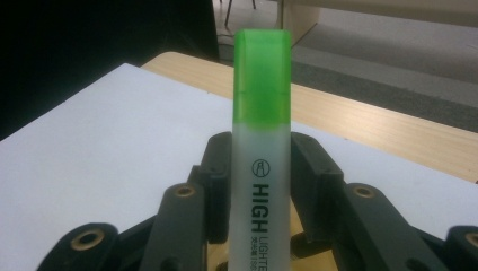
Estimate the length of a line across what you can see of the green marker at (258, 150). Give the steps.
True size ≈ 1.9 cm
Edges: (232, 150), (288, 151)
Size in the image = sqrt((288 - 232)^2 + (151 - 150)^2) = 56 px
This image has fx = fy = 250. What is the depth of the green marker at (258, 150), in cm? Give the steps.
Distance from the camera = focal length * true size / size in the image = 250 * 1.9 / 56 = 8.5 cm
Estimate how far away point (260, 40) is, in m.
0.08
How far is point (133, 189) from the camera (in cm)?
26.0
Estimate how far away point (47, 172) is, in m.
0.29
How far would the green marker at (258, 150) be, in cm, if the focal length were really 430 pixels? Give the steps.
Distance from the camera = focal length * true size / size in the image = 430 * 1.9 / 56 = 14.6 cm
